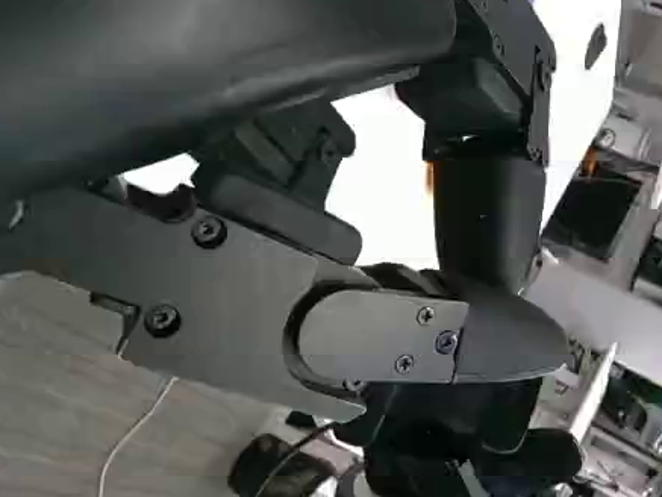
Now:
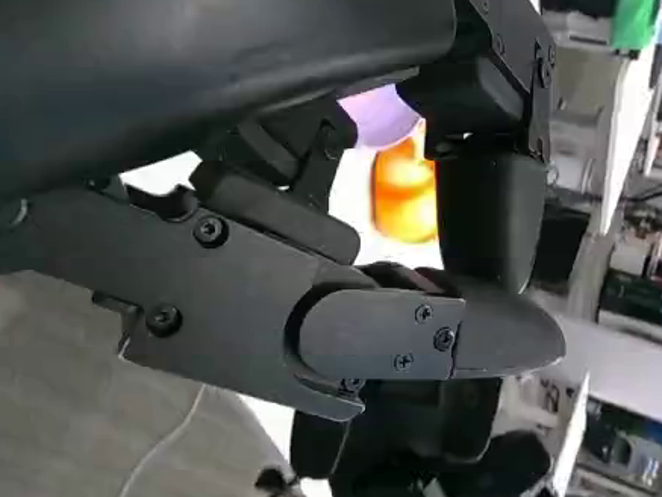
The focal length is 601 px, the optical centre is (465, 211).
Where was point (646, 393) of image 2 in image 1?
out of view
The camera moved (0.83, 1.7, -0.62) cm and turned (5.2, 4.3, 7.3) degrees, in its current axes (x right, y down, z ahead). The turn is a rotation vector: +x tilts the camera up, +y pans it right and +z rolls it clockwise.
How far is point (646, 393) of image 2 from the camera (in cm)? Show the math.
Match in image 1: out of view, so can't triangulate
Estimated depth ≈ 289.8 cm
